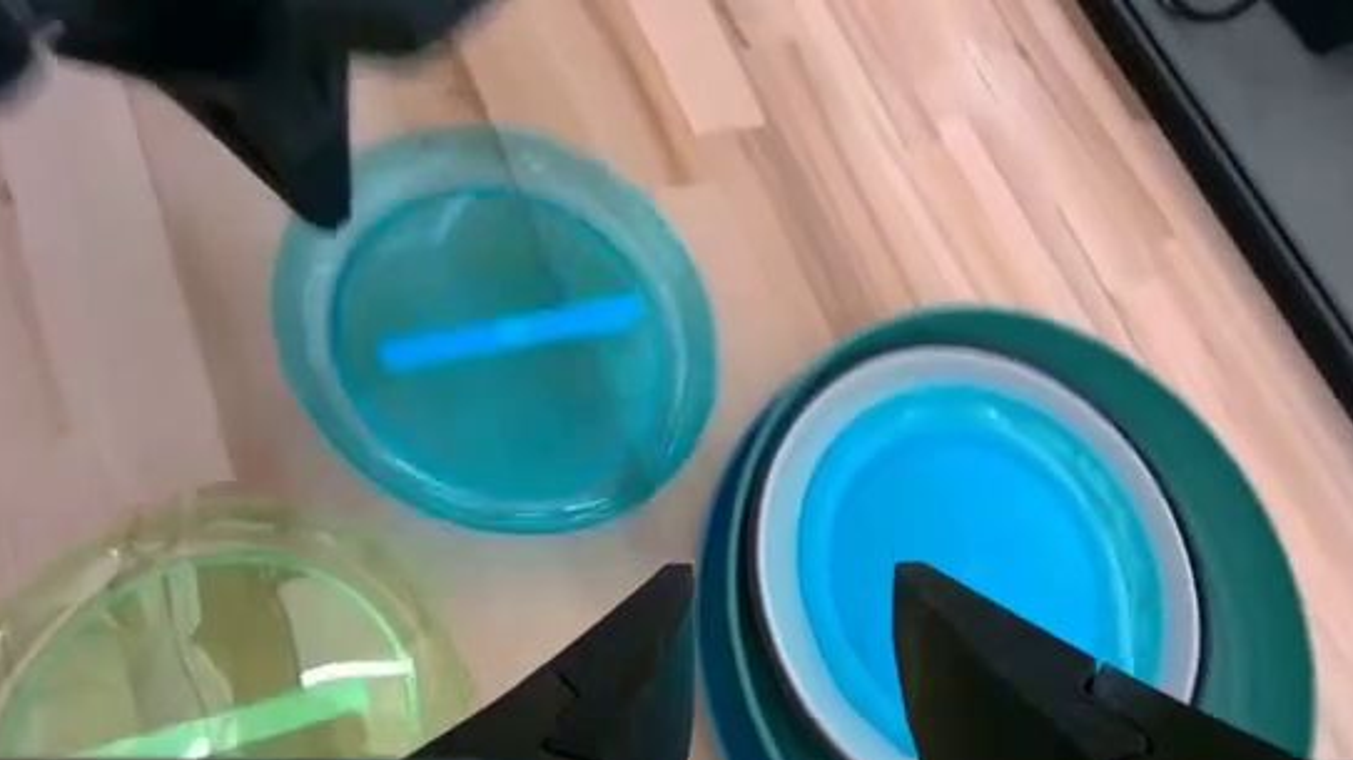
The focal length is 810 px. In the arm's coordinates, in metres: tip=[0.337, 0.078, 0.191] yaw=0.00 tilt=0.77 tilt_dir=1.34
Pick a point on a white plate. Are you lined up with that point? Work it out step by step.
White plate: pixel (798, 502)
Spot straight below the gripper: (635, 706)
Offset right in the image ≈ 0.054 m
Offset up in the image ≈ 0.073 m
Image right, in the arm's axes = (cos(yaw), sin(yaw)) = (cos(0.00), sin(0.00)) = (1.000, 0.000)
Image up, in the arm's axes = (-sin(yaw), cos(yaw)) = (0.000, 1.000)
Move = offset right × image right + offset up × image up = 0.054 × (1.000, 0.000) + 0.073 × (0.000, 1.000) = (0.054, 0.073) m
Target = tip + move = (0.337, 0.078) + (0.054, 0.073) = (0.391, 0.151) m
Length of the move = √(0.054² + 0.073²) = 0.091 m
Lined up (within 0.02 m)? 0.091 ≥ 0.02, so no
